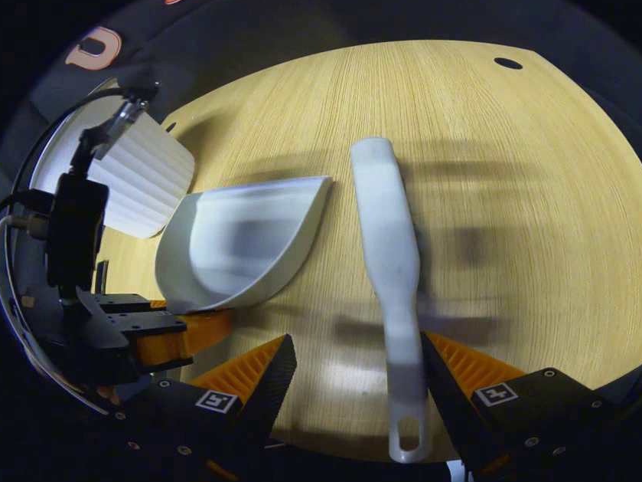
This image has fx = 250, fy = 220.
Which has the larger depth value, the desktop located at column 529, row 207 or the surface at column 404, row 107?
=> surface at column 404, row 107
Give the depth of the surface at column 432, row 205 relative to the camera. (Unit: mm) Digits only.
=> 182
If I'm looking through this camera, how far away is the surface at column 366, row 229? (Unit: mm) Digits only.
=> 149
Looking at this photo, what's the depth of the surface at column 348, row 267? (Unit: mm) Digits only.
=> 188
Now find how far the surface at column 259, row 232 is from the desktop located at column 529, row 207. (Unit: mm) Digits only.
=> 237
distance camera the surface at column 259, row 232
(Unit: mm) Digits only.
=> 228
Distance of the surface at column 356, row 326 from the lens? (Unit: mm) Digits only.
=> 167
